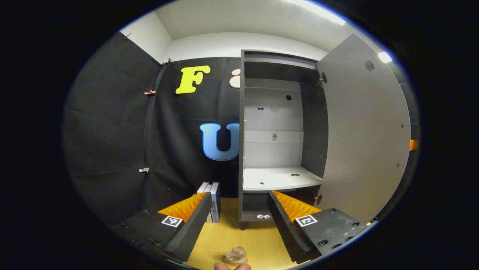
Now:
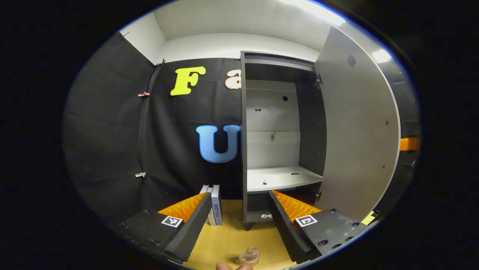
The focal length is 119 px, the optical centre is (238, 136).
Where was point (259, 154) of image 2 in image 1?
[259, 153]
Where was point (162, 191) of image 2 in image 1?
[164, 187]
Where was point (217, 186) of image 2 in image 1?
[216, 184]
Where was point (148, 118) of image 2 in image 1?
[153, 116]
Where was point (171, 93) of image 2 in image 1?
[176, 91]
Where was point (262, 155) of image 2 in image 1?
[262, 154]
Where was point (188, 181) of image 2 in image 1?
[190, 177]
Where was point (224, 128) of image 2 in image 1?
[227, 126]
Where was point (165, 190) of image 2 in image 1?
[167, 186]
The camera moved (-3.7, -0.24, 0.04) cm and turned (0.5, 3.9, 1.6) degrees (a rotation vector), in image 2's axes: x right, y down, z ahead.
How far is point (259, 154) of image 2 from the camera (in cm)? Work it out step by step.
Same point in image 1: (259, 153)
Lens distortion: small
Corrected for the turn = (259, 153) rotated by (-0.5, -3.9, -1.6) degrees = (251, 153)
Disparity in x = 251 - 259 = -8 px, too small to triangulate
Estimated depth ≈ 67.7 cm
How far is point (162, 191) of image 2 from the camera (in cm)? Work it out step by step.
Same point in image 1: (164, 187)
Lens distortion: too large to triangulate
Estimated depth ≈ 77.8 cm
